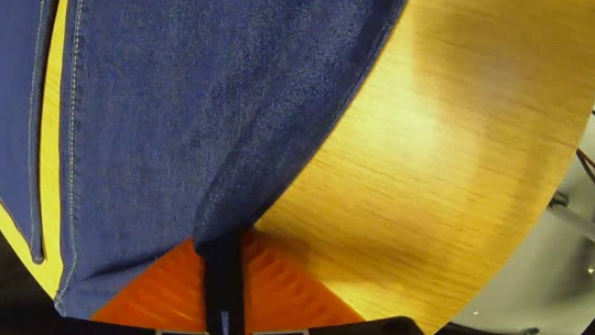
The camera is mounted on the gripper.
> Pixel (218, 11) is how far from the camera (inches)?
Approximately 4.9 in.
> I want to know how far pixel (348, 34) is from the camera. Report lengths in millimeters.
106 mm or so.
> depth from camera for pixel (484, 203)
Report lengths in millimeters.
It's about 105 mm away.
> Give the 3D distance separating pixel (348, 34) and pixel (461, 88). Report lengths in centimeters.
About 4.2 cm, straight-line.
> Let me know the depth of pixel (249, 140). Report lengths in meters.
Its depth is about 0.133 m.
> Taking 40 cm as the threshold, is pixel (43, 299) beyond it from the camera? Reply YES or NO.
YES
